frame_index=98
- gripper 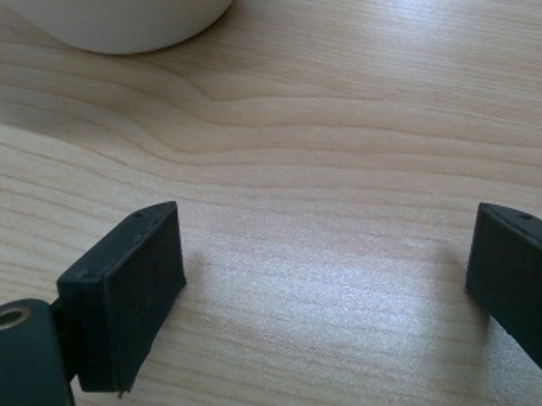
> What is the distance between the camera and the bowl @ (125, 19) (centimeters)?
The bowl @ (125, 19) sits 12.5 cm from the camera.
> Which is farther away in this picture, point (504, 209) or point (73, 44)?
Between point (504, 209) and point (73, 44), the greater distance from the camera belongs to point (73, 44).
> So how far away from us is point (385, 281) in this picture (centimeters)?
The z-distance from the camera to point (385, 281) is 10.2 cm.
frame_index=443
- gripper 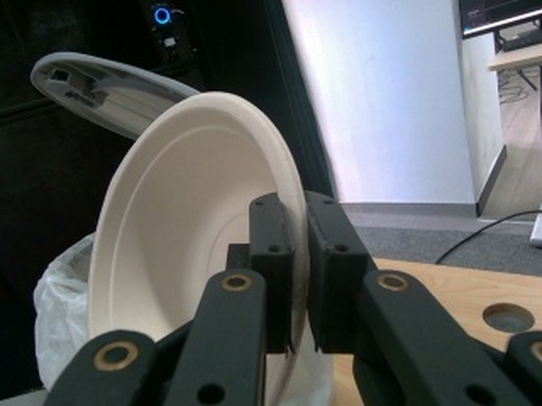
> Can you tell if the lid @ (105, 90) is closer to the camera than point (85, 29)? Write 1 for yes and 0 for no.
1
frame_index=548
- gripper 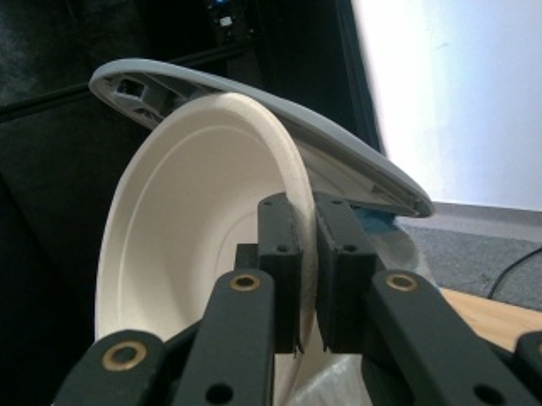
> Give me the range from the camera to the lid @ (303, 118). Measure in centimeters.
From where the picture was taken, the lid @ (303, 118) is about 14.5 cm away.
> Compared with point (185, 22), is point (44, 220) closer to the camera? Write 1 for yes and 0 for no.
1
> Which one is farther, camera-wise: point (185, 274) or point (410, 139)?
Between point (185, 274) and point (410, 139), the one lying at greater depth is point (410, 139).
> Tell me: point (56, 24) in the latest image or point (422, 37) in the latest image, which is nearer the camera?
Between point (56, 24) in the latest image and point (422, 37) in the latest image, the lens is nearest to point (56, 24) in the latest image.
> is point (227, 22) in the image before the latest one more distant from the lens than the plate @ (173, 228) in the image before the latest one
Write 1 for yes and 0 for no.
1
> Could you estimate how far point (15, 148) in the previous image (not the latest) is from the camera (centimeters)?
Point (15, 148) in the previous image (not the latest) lies at roughly 115.0 cm from the camera.
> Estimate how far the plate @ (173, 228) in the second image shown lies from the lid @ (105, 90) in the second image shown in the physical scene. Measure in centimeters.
The distance of the lid @ (105, 90) in the second image shown from the plate @ (173, 228) in the second image shown is about 13.6 cm.
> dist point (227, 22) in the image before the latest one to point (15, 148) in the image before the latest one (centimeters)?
The real-world distance between point (227, 22) in the image before the latest one and point (15, 148) in the image before the latest one is approximately 91.8 cm.
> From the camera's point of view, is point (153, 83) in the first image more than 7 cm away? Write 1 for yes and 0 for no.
1
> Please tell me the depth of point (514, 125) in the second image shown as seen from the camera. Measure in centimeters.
The range from the camera to point (514, 125) in the second image shown is 254.5 cm.
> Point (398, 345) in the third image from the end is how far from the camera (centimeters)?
The z-distance from the camera to point (398, 345) in the third image from the end is 9.4 cm.
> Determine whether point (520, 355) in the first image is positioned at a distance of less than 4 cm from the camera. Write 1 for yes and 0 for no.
0
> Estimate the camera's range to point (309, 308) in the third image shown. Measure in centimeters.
Relative to the camera, point (309, 308) in the third image shown sits at a depth of 8.8 cm.
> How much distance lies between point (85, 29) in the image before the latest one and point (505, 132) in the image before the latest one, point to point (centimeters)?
Going straight from point (85, 29) in the image before the latest one to point (505, 132) in the image before the latest one covers 253.8 cm.
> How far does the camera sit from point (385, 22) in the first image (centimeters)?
Point (385, 22) in the first image appears at a camera distance of 15.2 cm.
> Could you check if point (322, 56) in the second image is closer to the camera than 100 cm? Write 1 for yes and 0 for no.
0
